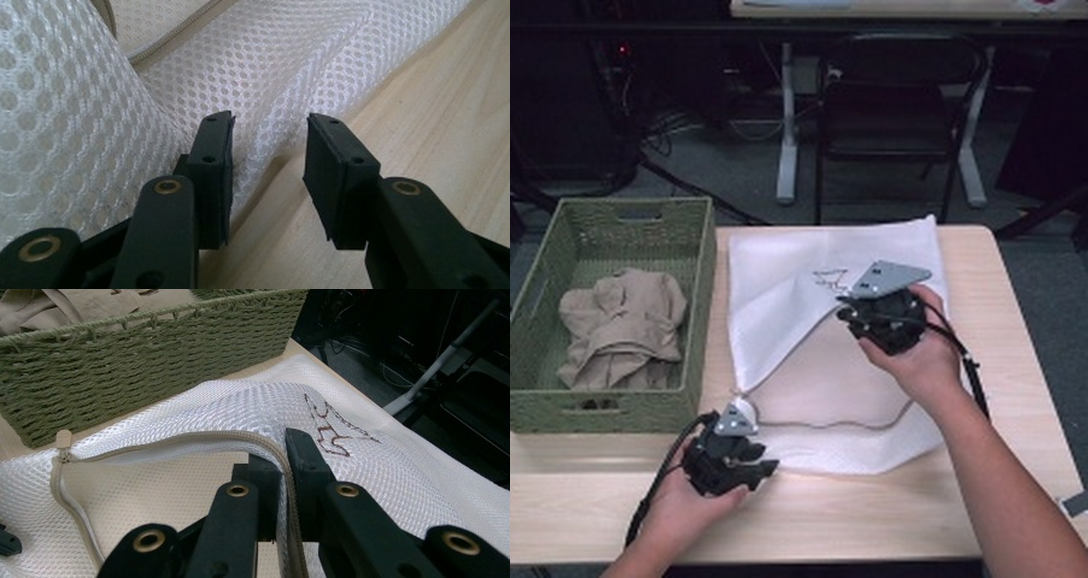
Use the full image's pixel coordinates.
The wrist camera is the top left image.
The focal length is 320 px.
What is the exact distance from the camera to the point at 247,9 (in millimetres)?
145

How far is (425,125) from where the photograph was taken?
0.142 meters

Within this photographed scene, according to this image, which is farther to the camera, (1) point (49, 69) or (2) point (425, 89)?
(2) point (425, 89)

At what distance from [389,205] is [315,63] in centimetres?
6.6

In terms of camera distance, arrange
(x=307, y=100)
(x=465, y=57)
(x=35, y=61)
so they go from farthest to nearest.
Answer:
(x=465, y=57) → (x=307, y=100) → (x=35, y=61)

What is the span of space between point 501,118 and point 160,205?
165 millimetres

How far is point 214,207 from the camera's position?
0.078m

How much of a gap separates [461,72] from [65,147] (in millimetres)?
173

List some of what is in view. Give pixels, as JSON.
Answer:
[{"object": "mesh", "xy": [51, 111]}]

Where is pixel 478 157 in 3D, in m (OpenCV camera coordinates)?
(0.100, 0.006, 0.142)

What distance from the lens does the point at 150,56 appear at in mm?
132

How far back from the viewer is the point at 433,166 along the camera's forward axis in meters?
0.136

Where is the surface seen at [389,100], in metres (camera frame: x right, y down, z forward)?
(0.061, -0.020, 0.143)

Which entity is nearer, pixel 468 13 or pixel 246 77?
pixel 246 77

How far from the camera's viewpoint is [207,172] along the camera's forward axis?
0.076 m

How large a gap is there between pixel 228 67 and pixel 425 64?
0.324ft

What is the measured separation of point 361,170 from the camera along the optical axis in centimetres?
7.5

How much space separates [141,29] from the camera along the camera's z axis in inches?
5.21
